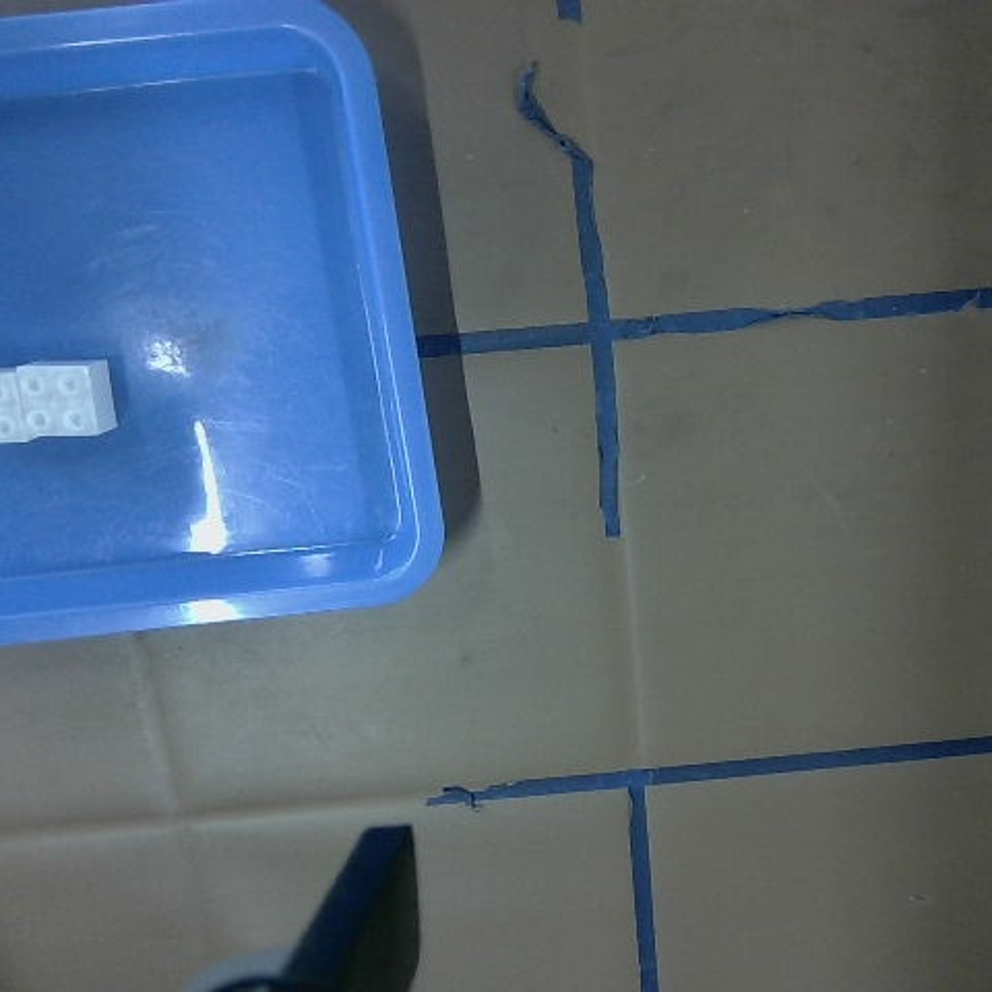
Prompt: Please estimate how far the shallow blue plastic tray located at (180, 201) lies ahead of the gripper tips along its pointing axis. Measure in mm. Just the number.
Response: 288

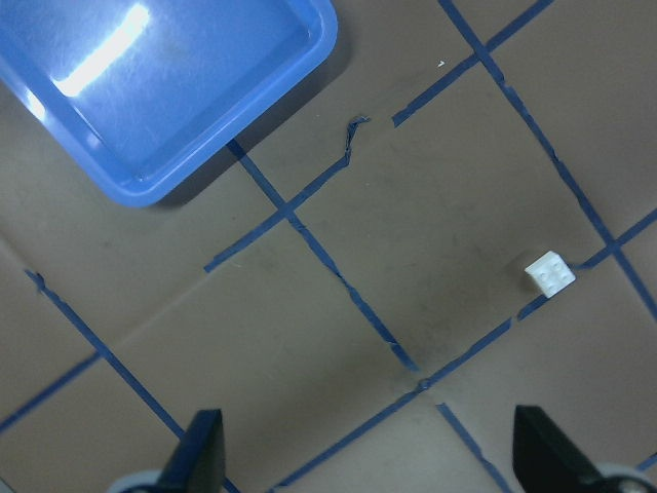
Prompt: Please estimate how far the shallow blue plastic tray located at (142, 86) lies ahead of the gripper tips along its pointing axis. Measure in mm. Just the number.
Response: 310

